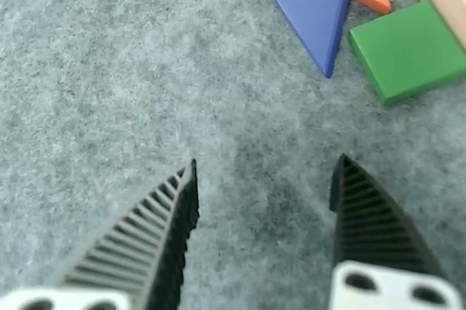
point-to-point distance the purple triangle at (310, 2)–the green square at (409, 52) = 4.7cm
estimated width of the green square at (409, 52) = 3.7cm
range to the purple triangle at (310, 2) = 17.0cm
